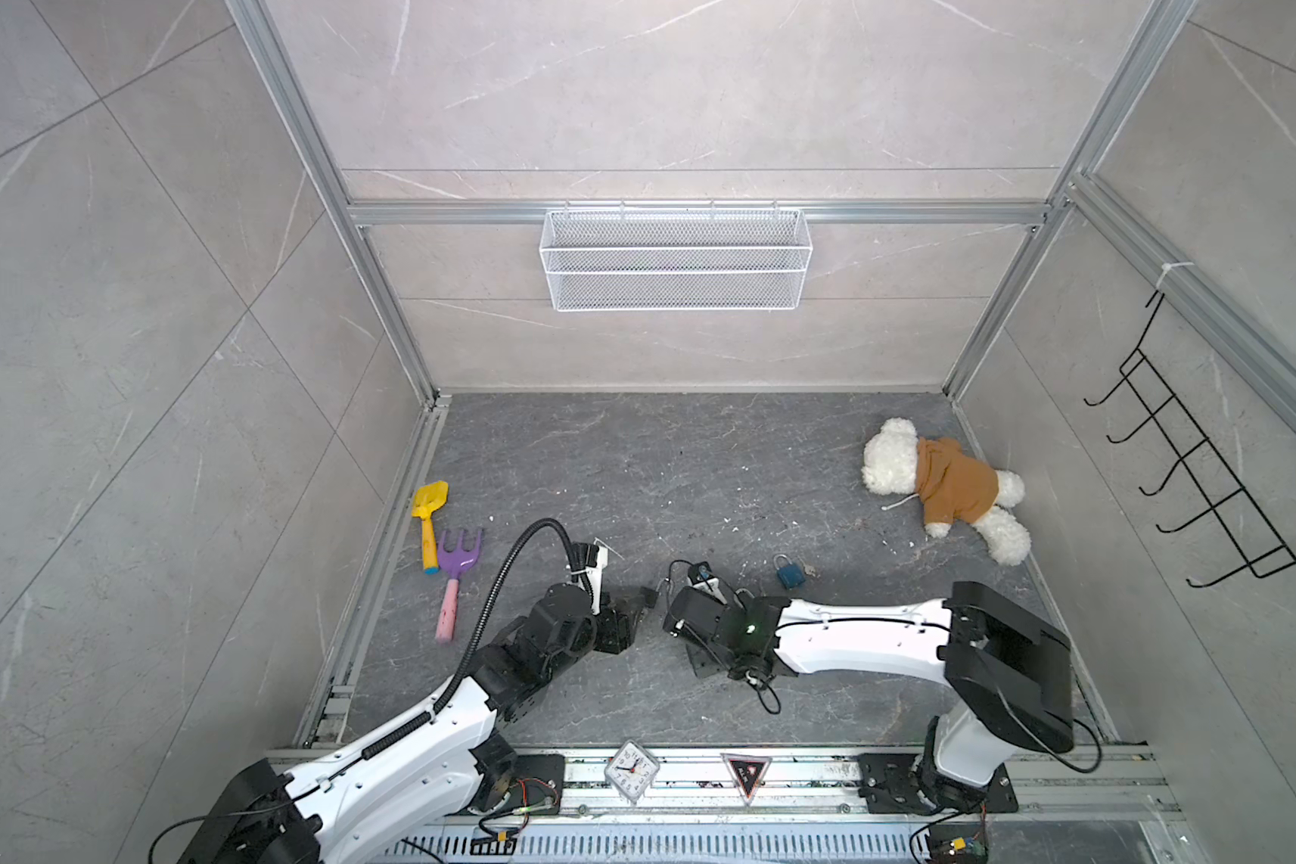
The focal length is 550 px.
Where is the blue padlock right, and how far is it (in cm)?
(791, 576), 94.4 cm
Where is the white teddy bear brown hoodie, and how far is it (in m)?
(951, 485), 0.978 m
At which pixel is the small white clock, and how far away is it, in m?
(632, 771), 0.746 m
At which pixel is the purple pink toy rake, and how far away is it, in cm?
(462, 559), 95.7 cm
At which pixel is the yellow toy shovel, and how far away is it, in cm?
(430, 498), 103.3 cm
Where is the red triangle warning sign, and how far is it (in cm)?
(747, 771), 75.3 cm
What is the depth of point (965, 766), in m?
0.603
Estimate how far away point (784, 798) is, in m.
0.743
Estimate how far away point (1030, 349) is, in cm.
104.6
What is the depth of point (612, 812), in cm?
74.2
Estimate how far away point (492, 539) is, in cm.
100.2
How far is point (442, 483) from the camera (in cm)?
107.6
